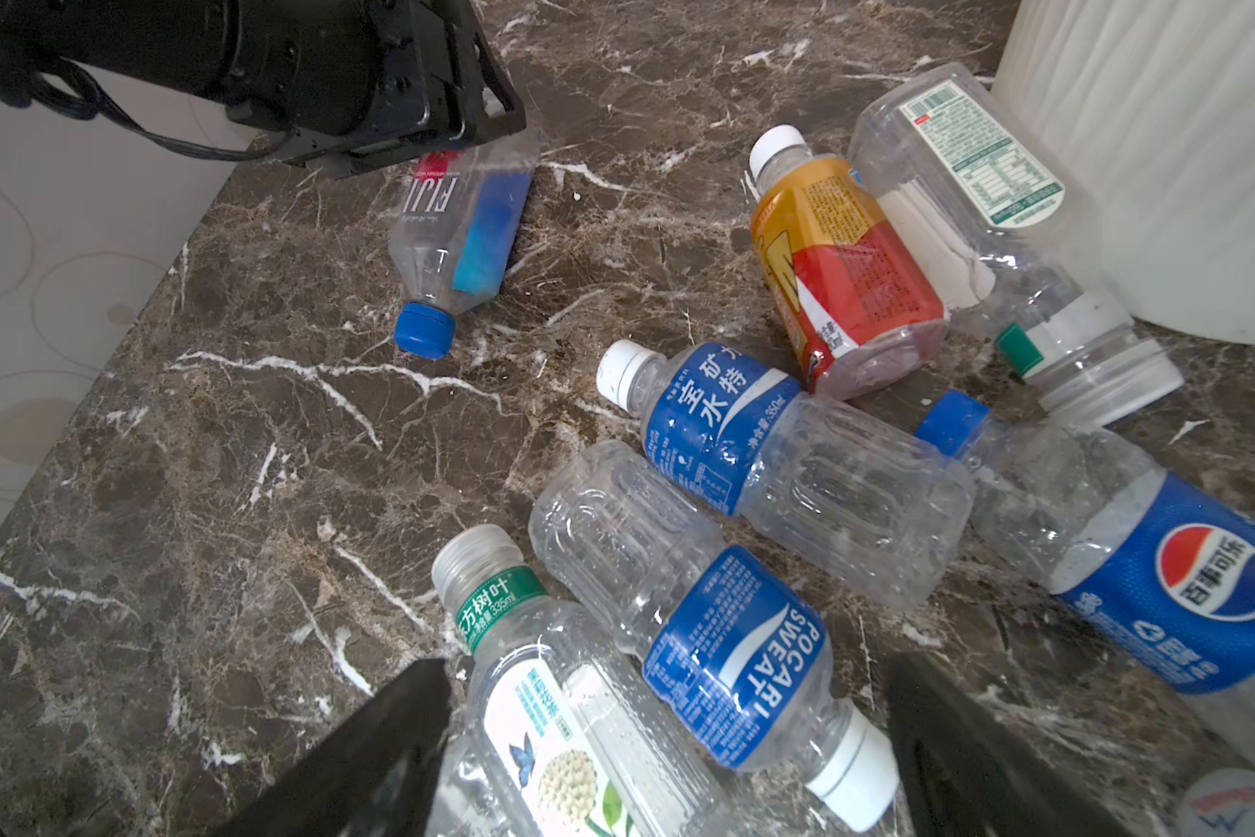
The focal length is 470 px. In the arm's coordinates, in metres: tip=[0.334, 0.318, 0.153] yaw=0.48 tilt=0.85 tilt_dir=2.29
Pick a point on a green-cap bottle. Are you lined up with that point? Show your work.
Green-cap bottle: at (533, 688)
Where the gripper would land if lowered vertically: (718, 645)
Offset right in the picture: about -0.071 m
Offset up in the picture: about -0.015 m
Picture right, in the arm's axes = (cos(yaw), sin(yaw)) = (cos(0.48), sin(0.48)) = (0.887, 0.462)
Picture up, in the arm's axes = (-sin(yaw), cos(yaw)) = (-0.462, 0.887)
Move = offset right * picture right + offset up * picture up = -0.071 * (0.887, 0.462) + (-0.015) * (-0.462, 0.887) = (-0.056, -0.046) m
Goal = tip + move = (0.334, 0.318) + (-0.056, -0.046) = (0.278, 0.272) m
Distance to move = sqrt((-0.056)^2 + (-0.046)^2) = 0.072 m
Lined up (within 0.02 m)? 0.072 >= 0.02, so no
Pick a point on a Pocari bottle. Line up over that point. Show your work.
Pocari bottle: at (738, 652)
Where the gripper would land if lowered vertically: (718, 645)
Offset right in the picture: about 0.007 m
Offset up in the picture: about -0.001 m
Picture right, in the arm's axes = (cos(yaw), sin(yaw)) = (cos(0.48), sin(0.48)) = (0.887, 0.462)
Picture up, in the arm's axes = (-sin(yaw), cos(yaw)) = (-0.462, 0.887)
Move = offset right * picture right + offset up * picture up = 0.007 * (0.887, 0.462) + (-0.001) * (-0.462, 0.887) = (0.007, 0.002) m
Goal = tip + move = (0.334, 0.318) + (0.007, 0.002) = (0.341, 0.320) m
Distance to move = sqrt(0.007^2 + 0.002^2) = 0.007 m
Already lined up (within 0.02 m)? 0.007 < 0.02, so yes
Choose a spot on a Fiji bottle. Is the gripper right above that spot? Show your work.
Fiji bottle: at (462, 229)
Where the gripper would land if lowered vertically: (718, 645)
Offset right in the picture: about -0.145 m
Offset up in the picture: about 0.206 m
Picture right, in the arm's axes = (cos(yaw), sin(yaw)) = (cos(0.48), sin(0.48)) = (0.887, 0.462)
Picture up, in the arm's axes = (-sin(yaw), cos(yaw)) = (-0.462, 0.887)
Move = offset right * picture right + offset up * picture up = -0.145 * (0.887, 0.462) + 0.206 * (-0.462, 0.887) = (-0.224, 0.116) m
Goal = tip + move = (0.334, 0.318) + (-0.224, 0.116) = (0.110, 0.434) m
Distance to move = sqrt((-0.224)^2 + 0.116^2) = 0.252 m
Lined up (within 0.02 m)? 0.252 >= 0.02, so no
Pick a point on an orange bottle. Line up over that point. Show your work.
Orange bottle: at (840, 280)
Where the gripper would land if lowered vertically: (718, 645)
Offset right in the picture: about 0.057 m
Offset up in the picture: about 0.131 m
Picture right, in the arm's axes = (cos(yaw), sin(yaw)) = (cos(0.48), sin(0.48)) = (0.887, 0.462)
Picture up, in the arm's axes = (-sin(yaw), cos(yaw)) = (-0.462, 0.887)
Move = offset right * picture right + offset up * picture up = 0.057 * (0.887, 0.462) + 0.131 * (-0.462, 0.887) = (-0.010, 0.143) m
Goal = tip + move = (0.334, 0.318) + (-0.010, 0.143) = (0.324, 0.461) m
Distance to move = sqrt((-0.010)^2 + 0.143^2) = 0.143 m
Already lined up (within 0.02 m)? 0.143 >= 0.02, so no
